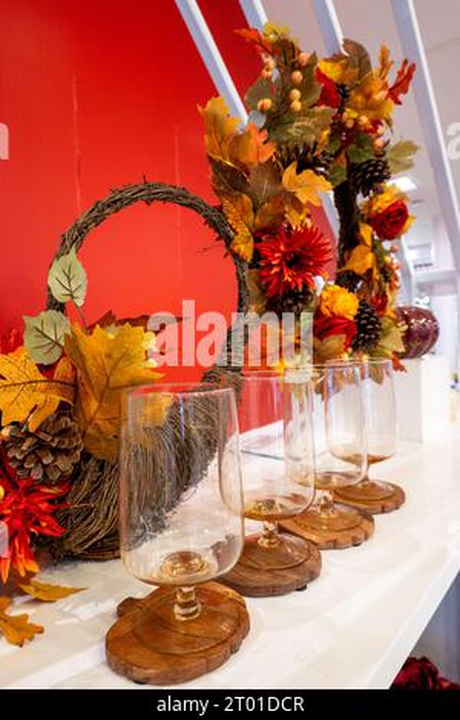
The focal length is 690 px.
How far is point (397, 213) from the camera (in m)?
0.978
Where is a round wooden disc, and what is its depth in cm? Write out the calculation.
Pixel: (175, 639)
Edges: (108, 653), (247, 616)
Span in the image = √((247 - 108)² + (653 - 616)²) = 144 px
True span ≈ 11.3 cm
Depth = focal length · true span / span in the image = 690 · 11.3 / 144 = 54.1 cm
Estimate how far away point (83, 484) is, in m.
0.641
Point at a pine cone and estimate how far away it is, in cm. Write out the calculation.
Pixel: (367, 328)
Edges: (365, 351), (367, 304)
Span in the image = √((367 - 365)² + (351 - 304)²) = 47 px
True span ≈ 6.5 cm
Depth = focal length · true span / span in the image = 690 · 6.5 / 47 = 95.4 cm
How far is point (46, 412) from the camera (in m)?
0.611
